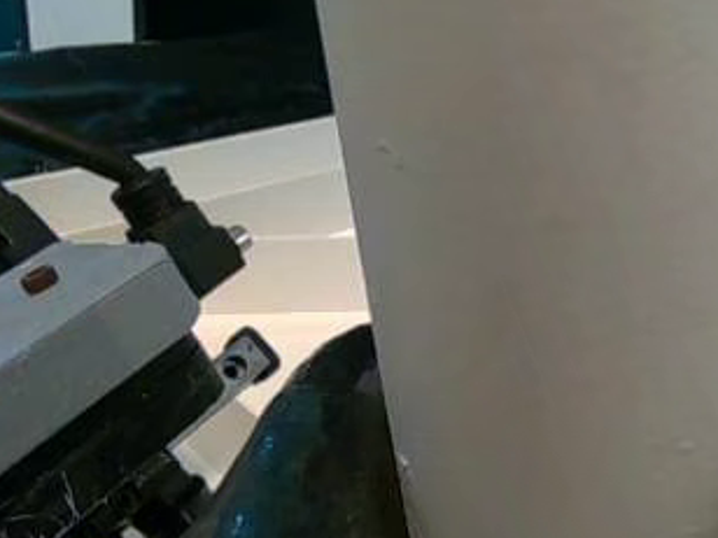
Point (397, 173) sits 6.4 cm from the camera.
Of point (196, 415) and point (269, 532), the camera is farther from point (196, 415).
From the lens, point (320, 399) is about 7.6 cm away.
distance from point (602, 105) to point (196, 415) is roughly 13.4 cm
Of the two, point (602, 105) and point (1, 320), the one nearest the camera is point (602, 105).
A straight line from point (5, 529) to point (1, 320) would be 3.4 cm long.
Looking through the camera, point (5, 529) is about 16.3 cm away.
